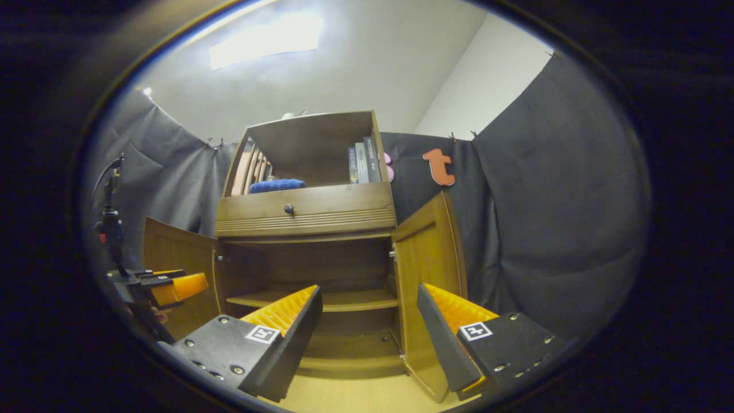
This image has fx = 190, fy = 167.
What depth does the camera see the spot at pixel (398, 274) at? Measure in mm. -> Approximately 423 mm.
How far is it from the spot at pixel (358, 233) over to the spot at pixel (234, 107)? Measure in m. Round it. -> Around 2.31 m, point to point.
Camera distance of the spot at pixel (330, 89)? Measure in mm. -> Its depth is about 1679 mm.
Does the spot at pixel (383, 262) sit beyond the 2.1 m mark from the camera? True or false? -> false
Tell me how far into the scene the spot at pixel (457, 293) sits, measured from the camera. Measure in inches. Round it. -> I'd estimate 7 in.
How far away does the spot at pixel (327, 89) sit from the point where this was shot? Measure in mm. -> Its depth is about 1669 mm.
